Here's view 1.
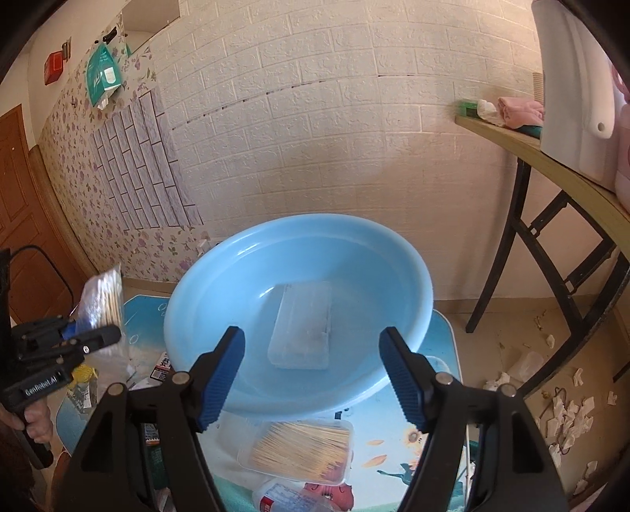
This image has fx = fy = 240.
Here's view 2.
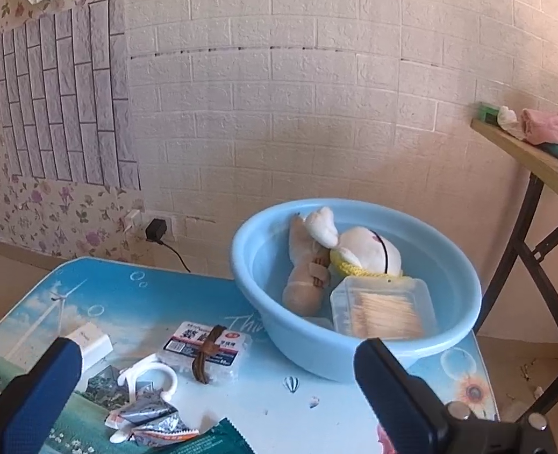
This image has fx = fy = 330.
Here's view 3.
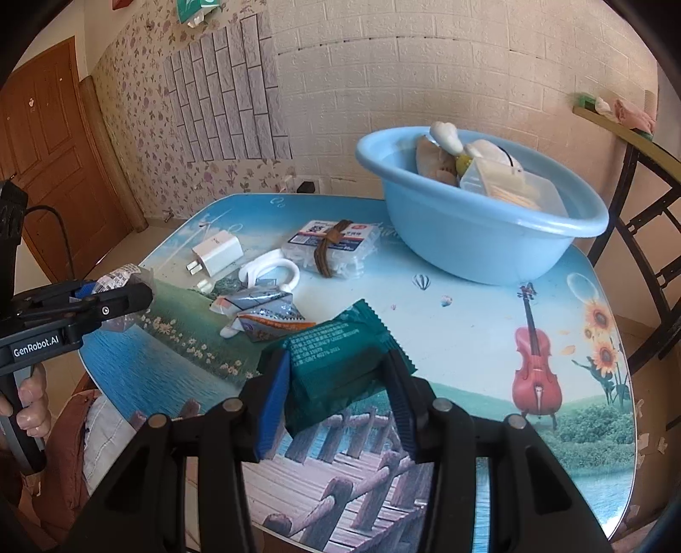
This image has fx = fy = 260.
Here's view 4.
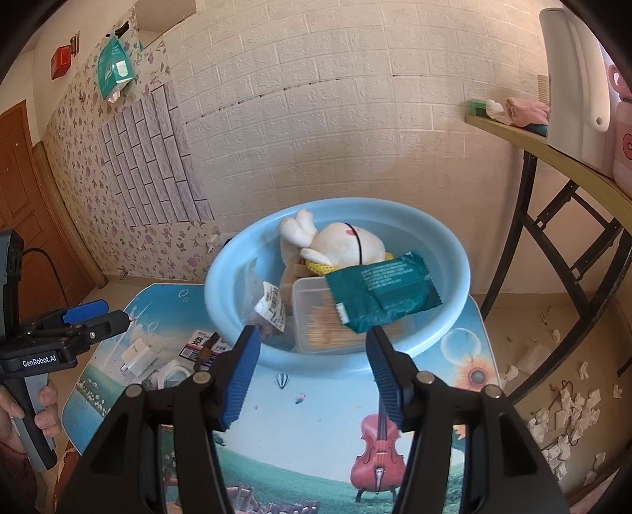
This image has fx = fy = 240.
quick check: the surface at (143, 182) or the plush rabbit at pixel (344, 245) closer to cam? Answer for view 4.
The nearer one is the plush rabbit at pixel (344, 245).
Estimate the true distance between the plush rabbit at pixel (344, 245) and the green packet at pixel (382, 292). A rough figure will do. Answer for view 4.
Roughly 7 cm in a straight line.
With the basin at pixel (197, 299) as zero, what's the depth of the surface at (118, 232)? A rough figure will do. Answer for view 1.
84 cm more distance.
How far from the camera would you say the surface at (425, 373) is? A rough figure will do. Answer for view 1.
Roughly 7 cm.
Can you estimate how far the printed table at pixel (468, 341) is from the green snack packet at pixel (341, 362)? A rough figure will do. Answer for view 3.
That's roughly 11 cm.
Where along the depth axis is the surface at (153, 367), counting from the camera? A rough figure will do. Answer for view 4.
Its depth is about 25 cm.
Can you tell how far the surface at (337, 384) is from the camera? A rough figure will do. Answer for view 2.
29 cm.
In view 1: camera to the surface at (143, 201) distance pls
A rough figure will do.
Approximately 89 cm.
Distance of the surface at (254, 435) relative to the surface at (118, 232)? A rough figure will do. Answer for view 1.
Close to 146 cm.
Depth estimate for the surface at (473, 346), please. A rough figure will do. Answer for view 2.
It's 33 cm away.
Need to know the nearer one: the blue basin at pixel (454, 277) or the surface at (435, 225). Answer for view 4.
I'd say the blue basin at pixel (454, 277).
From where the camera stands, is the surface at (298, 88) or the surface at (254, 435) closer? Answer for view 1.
The surface at (254, 435), it seems.
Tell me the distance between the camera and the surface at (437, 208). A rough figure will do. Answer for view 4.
66 cm.
